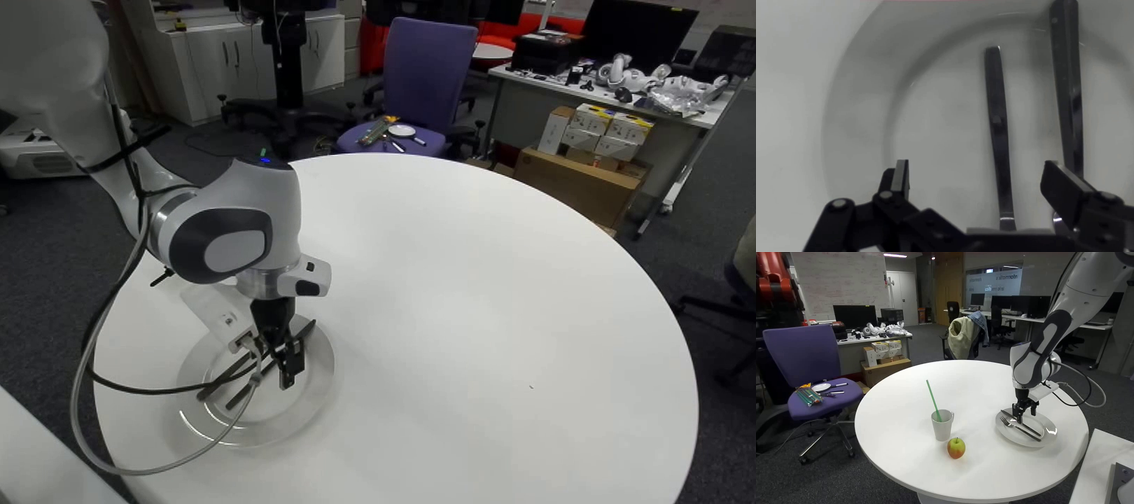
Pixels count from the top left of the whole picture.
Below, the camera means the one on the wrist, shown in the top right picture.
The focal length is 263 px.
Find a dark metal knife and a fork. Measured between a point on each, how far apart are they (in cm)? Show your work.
Dark metal knife: at (998, 116), depth ≈ 17.9 cm
Fork: at (1066, 76), depth ≈ 16.1 cm
Offset across the image ≈ 4.3 cm
Depth offset = 17.9 − 16.1 = 1.8 cm
Total distance = √(offset across the image² + depth offset²) = √(4.3² + 1.8²) = 4.7 cm
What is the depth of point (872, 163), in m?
0.19
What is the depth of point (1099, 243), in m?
0.08
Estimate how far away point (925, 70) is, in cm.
18.3
